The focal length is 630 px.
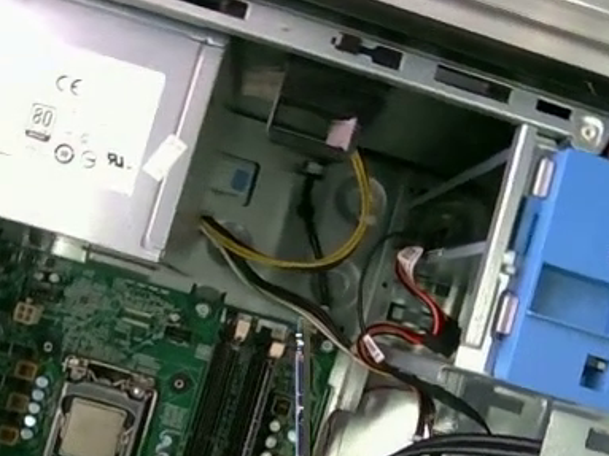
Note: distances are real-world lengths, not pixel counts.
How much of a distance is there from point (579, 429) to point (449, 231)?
0.336ft

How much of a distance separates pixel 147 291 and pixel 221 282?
4.3 cm

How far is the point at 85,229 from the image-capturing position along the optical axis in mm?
207

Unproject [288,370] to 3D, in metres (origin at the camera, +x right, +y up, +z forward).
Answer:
(-0.009, -0.079, 0.342)

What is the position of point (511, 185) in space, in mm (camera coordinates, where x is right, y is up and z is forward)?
(69, 14, 218)

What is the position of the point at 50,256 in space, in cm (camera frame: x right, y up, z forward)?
(-14.1, -1.6, 34.2)

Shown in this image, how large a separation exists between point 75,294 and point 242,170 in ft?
0.387

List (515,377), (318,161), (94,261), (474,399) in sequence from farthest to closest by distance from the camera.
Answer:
(318,161), (94,261), (474,399), (515,377)

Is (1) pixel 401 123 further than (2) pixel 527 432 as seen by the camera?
No

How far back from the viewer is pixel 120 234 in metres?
0.208

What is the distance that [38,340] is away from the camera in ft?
1.097

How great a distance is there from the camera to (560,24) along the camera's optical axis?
0.707 ft

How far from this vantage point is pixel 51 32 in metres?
0.213

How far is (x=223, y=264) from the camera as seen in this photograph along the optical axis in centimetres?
36.1

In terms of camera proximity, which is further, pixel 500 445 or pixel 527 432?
pixel 527 432

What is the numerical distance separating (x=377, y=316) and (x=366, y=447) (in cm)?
7.8

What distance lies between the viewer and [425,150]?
0.315m

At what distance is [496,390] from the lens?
1.031 feet

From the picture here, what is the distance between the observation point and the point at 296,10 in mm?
214

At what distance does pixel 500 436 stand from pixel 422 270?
0.283ft

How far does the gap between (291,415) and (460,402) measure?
96 mm

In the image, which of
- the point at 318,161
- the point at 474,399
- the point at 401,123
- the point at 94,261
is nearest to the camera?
the point at 401,123

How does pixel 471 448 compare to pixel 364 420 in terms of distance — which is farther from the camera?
pixel 364 420
